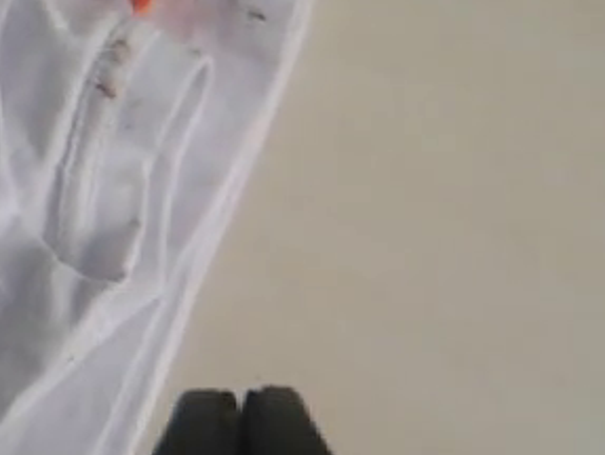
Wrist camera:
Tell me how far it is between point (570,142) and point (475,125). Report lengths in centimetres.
3.1

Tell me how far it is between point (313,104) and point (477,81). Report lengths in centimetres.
5.6

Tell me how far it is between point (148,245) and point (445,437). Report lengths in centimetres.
10.4

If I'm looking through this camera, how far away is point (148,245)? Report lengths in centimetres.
30.1

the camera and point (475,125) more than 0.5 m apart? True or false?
false

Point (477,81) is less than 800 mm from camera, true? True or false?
true

